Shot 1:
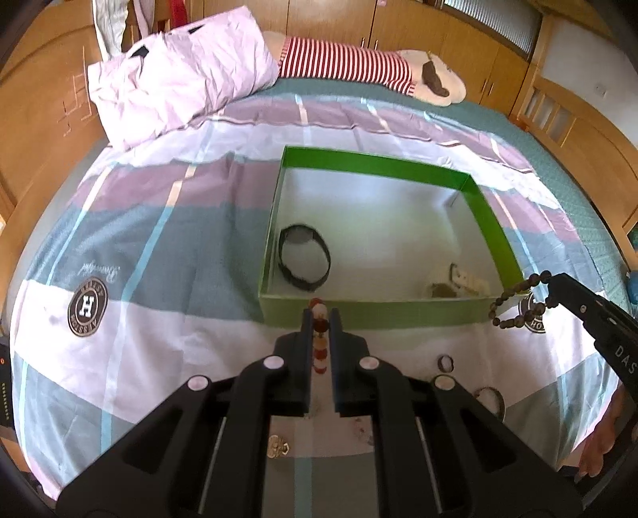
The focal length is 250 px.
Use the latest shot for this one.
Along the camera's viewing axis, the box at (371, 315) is 20 cm out.
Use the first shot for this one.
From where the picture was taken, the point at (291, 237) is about 27 cm away.
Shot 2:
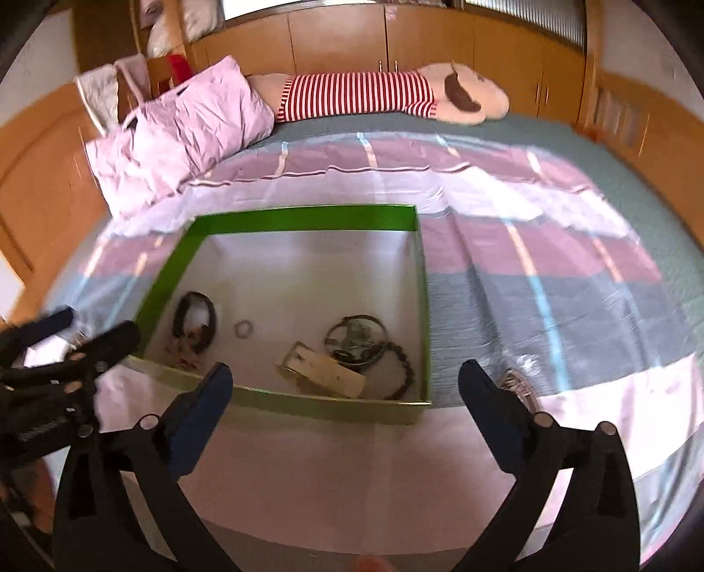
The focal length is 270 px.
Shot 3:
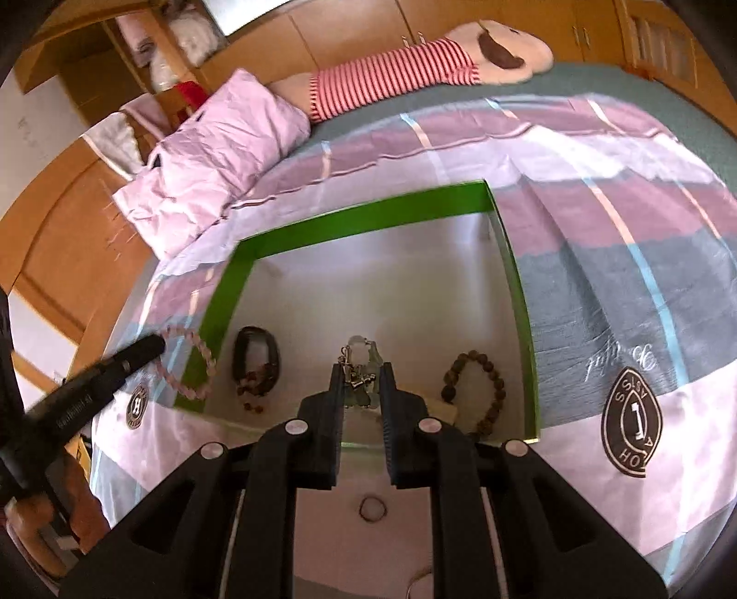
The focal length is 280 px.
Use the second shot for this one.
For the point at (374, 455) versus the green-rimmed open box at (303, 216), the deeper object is the green-rimmed open box at (303, 216).
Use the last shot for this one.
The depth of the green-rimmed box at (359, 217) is 26 cm.
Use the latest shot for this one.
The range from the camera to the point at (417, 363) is 22 cm.
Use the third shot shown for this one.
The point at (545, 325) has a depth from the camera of 19 cm.
